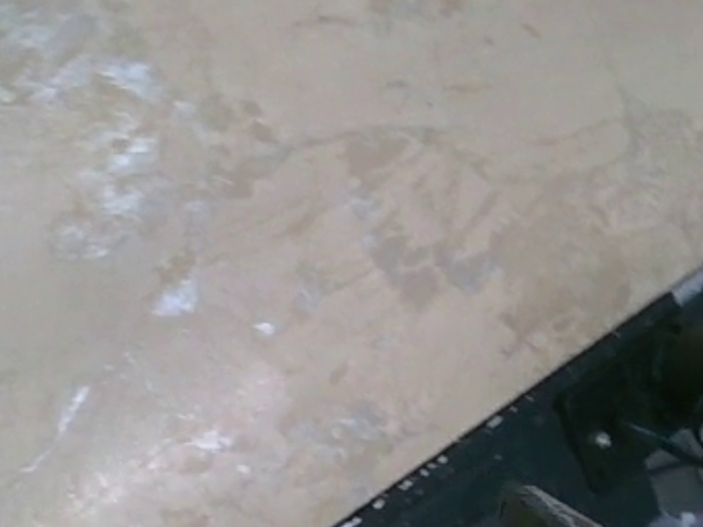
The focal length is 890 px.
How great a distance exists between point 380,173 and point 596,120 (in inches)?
6.81

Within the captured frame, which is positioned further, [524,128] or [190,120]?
[524,128]

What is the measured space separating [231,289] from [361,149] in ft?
0.348

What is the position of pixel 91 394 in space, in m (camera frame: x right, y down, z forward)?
(-0.114, 0.057, 0.376)

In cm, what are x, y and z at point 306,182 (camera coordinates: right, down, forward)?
(-2.4, -4.0, 44.7)

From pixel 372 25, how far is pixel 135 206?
167 millimetres

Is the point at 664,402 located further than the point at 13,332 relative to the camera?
Yes

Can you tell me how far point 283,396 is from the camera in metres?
0.430

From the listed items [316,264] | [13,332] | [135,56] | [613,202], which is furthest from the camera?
[613,202]

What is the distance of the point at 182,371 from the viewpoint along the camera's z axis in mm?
401

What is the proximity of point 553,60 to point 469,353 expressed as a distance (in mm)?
186

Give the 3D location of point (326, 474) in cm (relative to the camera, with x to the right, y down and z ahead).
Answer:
(-1.3, 10.7, 44.2)

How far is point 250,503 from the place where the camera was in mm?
416

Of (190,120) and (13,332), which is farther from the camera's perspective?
(190,120)

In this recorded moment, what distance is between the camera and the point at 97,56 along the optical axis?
1.281ft

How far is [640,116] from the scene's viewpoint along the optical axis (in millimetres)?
595

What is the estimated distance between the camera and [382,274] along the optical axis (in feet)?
1.541

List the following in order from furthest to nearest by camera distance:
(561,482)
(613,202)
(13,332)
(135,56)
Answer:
(613,202) → (561,482) → (135,56) → (13,332)

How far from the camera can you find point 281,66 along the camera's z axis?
1.457 feet

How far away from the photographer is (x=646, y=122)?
0.598 m

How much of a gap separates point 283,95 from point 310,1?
5.2 centimetres

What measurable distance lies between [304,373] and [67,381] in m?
0.120

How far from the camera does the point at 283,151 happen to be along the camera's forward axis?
44.1 centimetres
